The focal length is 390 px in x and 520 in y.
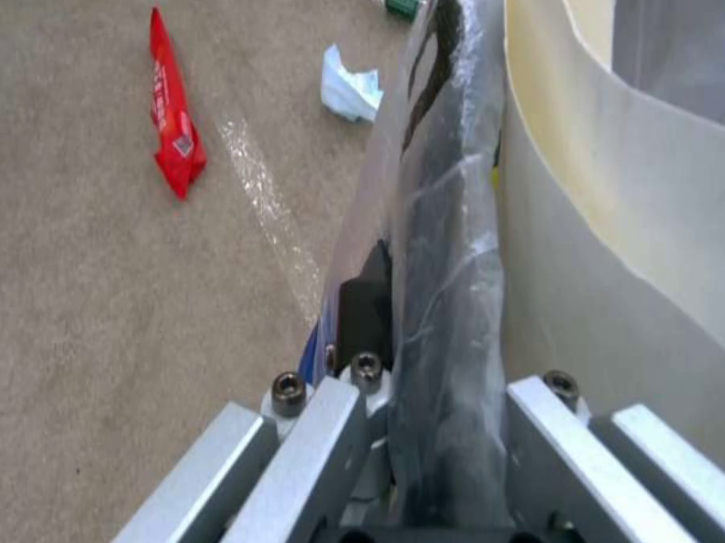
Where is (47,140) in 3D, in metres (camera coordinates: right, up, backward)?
(-0.424, 0.132, -0.512)

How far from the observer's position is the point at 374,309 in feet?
0.383

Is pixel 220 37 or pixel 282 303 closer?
pixel 282 303

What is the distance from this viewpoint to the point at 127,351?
438 millimetres

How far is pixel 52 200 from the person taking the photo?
485 millimetres

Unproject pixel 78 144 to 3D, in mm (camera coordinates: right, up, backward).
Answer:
(-385, 129, -516)

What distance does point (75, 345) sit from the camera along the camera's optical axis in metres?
0.431

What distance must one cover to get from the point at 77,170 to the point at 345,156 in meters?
0.359

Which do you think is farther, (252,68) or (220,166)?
(252,68)

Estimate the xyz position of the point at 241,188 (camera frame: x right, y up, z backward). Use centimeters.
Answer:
(-16.7, 8.6, -53.1)

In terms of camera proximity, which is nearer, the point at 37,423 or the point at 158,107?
the point at 37,423

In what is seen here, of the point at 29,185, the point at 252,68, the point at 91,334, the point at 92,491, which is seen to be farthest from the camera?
the point at 252,68

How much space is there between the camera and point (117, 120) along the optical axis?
0.537 meters

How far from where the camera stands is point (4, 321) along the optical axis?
0.429 meters

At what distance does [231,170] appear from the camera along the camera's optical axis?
1.762 ft

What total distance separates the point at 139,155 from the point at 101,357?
21.3 centimetres

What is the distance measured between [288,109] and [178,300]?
10.55 inches

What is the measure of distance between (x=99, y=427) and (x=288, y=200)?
0.974 feet

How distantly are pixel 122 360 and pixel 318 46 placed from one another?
45.8 cm

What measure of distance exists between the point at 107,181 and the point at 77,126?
0.086 metres

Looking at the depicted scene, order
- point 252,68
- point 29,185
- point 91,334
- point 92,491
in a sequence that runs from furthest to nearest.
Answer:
point 252,68 → point 29,185 → point 91,334 → point 92,491

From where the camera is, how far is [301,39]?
0.641 metres

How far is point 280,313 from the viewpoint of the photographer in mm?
480
